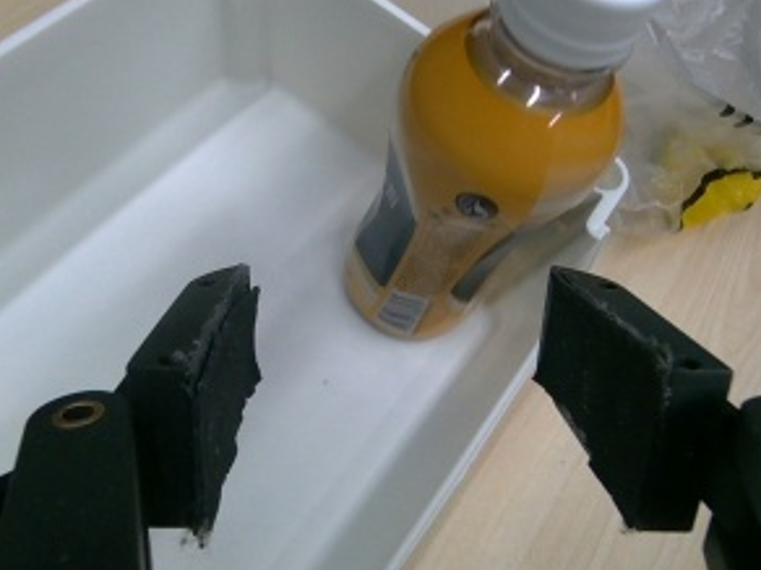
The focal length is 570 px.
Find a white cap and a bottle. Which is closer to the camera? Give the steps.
White cap: at (574, 6), depth ~ 10.6 cm
Bottle: at (509, 121), depth ~ 12.8 cm
Compare the depths: 10.6 < 12.8
Closer: white cap
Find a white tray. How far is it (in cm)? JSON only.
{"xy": [147, 149], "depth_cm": 26.6}
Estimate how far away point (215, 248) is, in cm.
25.3
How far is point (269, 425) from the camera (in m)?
0.227
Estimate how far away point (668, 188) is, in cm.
25.3
